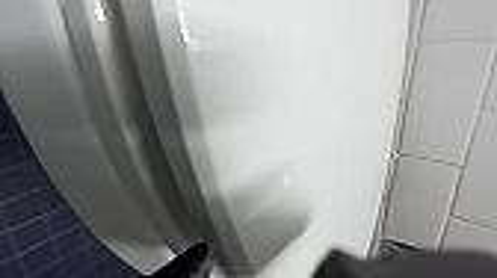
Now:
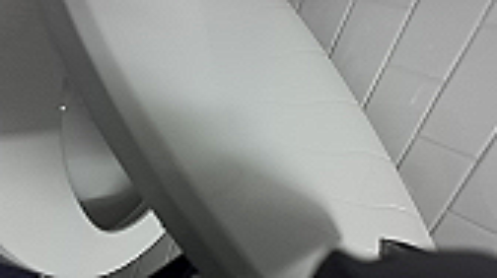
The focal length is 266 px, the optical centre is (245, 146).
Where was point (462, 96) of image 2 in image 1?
out of view
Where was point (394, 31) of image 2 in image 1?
out of view
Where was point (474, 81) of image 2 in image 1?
out of view
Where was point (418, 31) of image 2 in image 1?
out of view
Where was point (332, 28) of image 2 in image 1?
out of view
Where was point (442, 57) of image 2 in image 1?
out of view
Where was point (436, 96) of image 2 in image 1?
out of view
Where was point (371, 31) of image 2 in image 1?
out of view
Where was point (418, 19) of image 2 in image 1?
out of view
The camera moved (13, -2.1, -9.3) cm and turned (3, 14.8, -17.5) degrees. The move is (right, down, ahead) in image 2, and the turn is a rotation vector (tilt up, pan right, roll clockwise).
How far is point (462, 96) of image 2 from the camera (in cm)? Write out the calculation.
In image 1: out of view, so can't triangulate
Estimated depth ≈ 36.1 cm
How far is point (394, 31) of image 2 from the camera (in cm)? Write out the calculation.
In image 1: out of view, so can't triangulate
Estimated depth ≈ 39.8 cm
